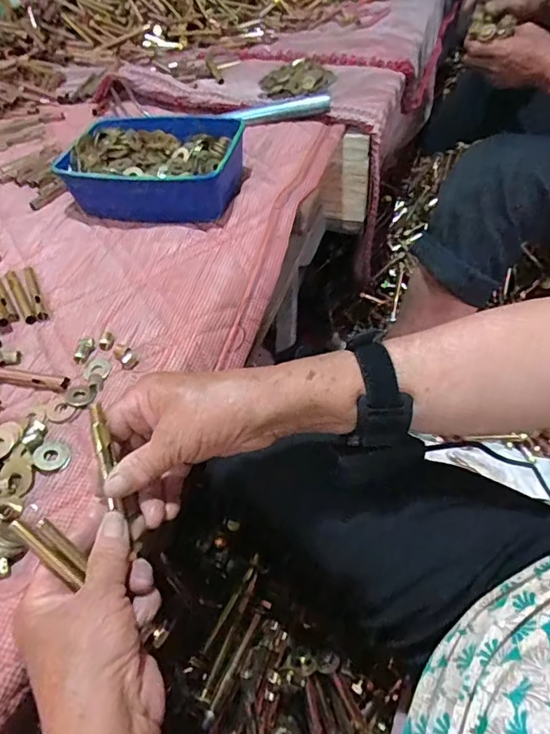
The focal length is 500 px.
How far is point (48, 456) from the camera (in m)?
0.39
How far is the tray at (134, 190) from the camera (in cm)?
60.2
